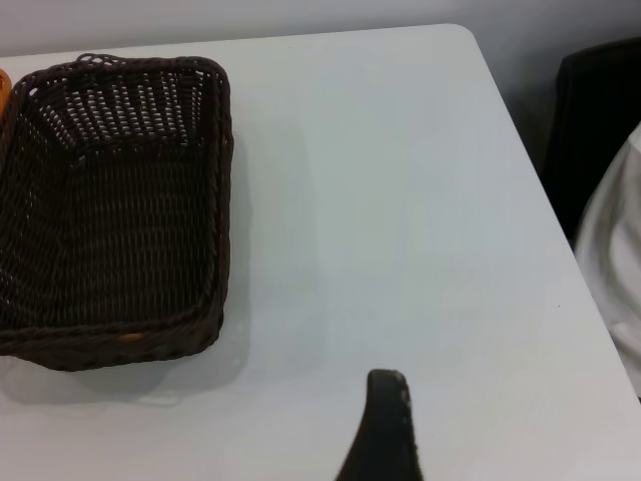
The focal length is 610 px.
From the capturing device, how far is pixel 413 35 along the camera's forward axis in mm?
750

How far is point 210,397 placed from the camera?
1.601ft

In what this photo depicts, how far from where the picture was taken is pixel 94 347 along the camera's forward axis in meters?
0.43

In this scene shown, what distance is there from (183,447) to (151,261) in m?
0.18

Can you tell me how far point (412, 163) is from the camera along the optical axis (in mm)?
631

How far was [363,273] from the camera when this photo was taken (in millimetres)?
555

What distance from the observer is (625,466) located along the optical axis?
0.46 m

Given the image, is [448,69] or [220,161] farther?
[448,69]

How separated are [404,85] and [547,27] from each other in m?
0.29

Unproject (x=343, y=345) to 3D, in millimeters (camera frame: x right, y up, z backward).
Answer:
(24, -84, -515)

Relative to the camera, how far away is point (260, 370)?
1.645 ft

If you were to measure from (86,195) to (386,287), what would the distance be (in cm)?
30.7

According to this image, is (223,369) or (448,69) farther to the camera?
(448,69)

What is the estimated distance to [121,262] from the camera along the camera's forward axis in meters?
0.56

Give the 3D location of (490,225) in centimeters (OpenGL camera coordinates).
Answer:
(16.8, 1.9, -58.7)

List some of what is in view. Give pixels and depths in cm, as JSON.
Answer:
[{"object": "black basket", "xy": [110, 199], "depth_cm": 60.2}]

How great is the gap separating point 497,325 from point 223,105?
12.32 inches
